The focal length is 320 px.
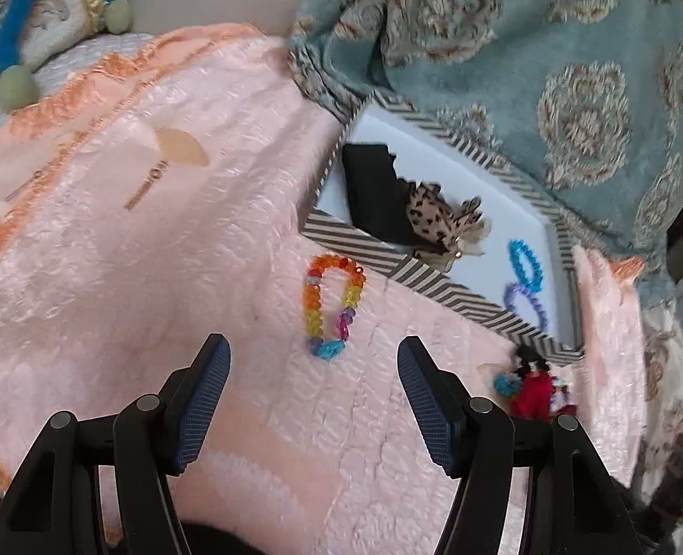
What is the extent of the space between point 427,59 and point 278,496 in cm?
50.7

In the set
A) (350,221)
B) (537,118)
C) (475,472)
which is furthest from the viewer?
(537,118)

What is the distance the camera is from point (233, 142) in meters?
0.276

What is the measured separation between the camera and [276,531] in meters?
0.143

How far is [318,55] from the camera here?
0.345 m

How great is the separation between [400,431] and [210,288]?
154mm

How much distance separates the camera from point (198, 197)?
0.763ft

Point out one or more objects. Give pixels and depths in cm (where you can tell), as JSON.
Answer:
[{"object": "red bow", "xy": [534, 390], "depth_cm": 22.5}, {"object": "green-blue cord", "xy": [10, 35]}, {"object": "striped tray", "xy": [425, 273], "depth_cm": 24.0}, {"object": "blue bracelet", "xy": [524, 260]}, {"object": "rainbow bracelet", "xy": [332, 304]}, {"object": "purple bracelet", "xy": [524, 302]}]

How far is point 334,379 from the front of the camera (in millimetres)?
200

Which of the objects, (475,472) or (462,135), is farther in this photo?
(462,135)

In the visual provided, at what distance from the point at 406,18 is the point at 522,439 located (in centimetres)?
43.9

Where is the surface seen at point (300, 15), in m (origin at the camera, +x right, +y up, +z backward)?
(-0.044, 0.337, -0.308)

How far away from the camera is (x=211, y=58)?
0.311 m

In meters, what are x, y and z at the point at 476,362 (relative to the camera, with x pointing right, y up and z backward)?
(0.117, -0.073, -0.254)

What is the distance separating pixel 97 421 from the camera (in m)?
0.062

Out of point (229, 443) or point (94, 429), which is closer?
point (94, 429)

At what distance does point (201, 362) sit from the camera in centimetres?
9.0

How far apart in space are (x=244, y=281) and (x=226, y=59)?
323 millimetres
